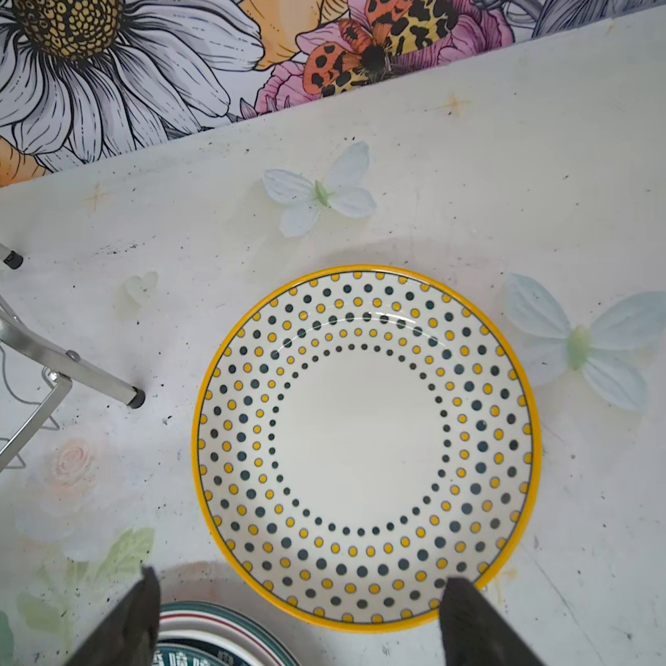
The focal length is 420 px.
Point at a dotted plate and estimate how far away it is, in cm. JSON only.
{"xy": [360, 443], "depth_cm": 29.0}
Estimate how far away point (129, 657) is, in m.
0.08
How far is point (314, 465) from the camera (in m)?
0.29
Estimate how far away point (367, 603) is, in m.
0.24
